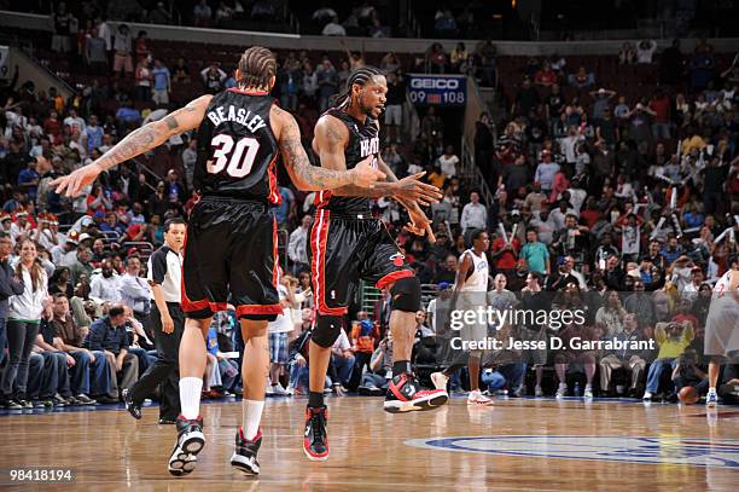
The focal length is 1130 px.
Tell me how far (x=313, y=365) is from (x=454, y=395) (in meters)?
8.96

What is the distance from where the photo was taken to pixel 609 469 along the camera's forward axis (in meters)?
6.51

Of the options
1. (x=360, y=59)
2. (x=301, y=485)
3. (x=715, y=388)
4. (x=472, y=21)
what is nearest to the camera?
(x=301, y=485)

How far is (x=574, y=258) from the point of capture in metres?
19.6

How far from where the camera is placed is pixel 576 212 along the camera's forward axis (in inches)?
848

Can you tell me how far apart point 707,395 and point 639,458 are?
27.1ft

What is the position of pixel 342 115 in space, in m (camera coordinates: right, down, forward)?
(-0.18, -0.86, 7.48)

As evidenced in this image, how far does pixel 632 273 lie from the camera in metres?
17.7

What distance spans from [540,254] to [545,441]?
35.6 ft

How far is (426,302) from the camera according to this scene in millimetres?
18359

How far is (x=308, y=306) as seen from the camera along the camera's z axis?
1698 centimetres

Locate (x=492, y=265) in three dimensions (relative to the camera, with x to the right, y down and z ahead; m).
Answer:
(2.09, 0.33, 19.20)

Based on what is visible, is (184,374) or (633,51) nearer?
(184,374)

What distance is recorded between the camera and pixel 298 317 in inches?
637

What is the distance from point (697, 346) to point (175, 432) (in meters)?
8.85

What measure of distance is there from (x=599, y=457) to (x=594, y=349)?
9.48 meters

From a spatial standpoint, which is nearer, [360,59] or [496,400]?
[496,400]

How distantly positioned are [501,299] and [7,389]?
23.3 feet

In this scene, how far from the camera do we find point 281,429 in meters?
9.75

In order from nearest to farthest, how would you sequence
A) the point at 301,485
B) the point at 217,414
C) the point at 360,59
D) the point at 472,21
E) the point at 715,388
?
the point at 301,485, the point at 217,414, the point at 715,388, the point at 360,59, the point at 472,21

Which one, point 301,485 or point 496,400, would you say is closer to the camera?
point 301,485

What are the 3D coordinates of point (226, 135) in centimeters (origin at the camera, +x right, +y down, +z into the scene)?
(-80, -61, 629)

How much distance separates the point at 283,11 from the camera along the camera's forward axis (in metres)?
29.5
